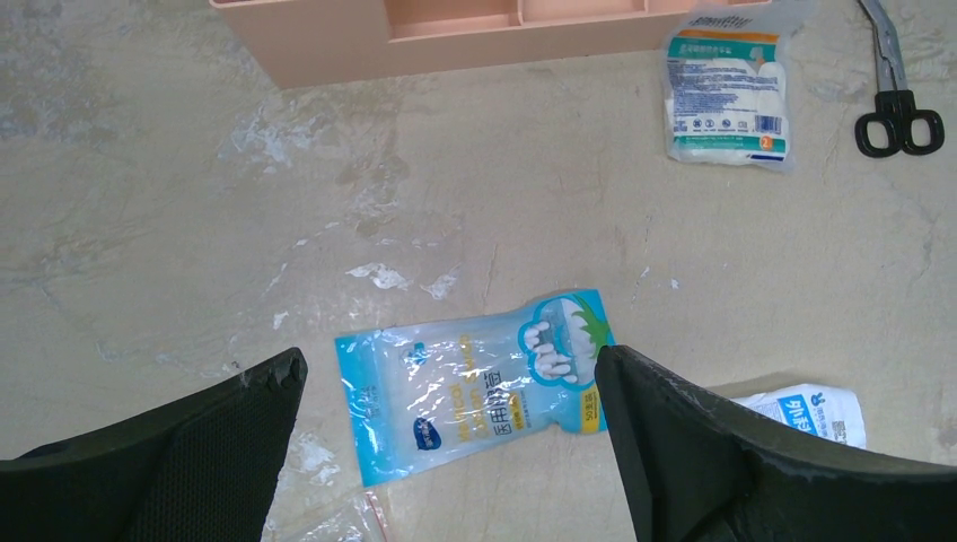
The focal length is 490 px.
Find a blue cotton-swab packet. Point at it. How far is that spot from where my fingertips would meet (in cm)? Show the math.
Where the fingertips would meet: at (460, 358), depth ≈ 14.8 cm
Blue cotton-swab packet: at (474, 384), depth ≈ 29.9 cm
Forward = object depth - fingertip depth = 29.9 - 14.8 = 15.1 cm
Right of the fingertips ≈ 0.1 cm
Down from the fingertips ≈ 4.2 cm
Total distance = sqrt(forward^2 + right^2 + down^2) = sqrt(15.1^2 + 0.1^2 + 4.2^2) = 15.7 cm
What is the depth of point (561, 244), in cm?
32.5
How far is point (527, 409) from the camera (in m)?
0.30
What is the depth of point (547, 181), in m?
0.33
